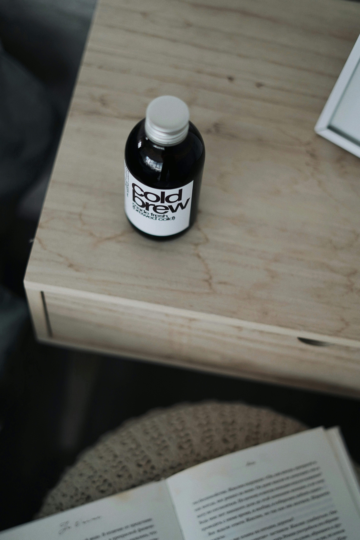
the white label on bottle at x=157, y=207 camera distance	0.515 metres.
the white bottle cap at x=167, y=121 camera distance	0.465 metres.
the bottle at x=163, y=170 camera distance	0.487 metres.
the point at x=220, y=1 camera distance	0.655 metres.
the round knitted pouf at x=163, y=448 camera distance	0.618 metres.
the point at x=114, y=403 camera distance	0.835 metres.
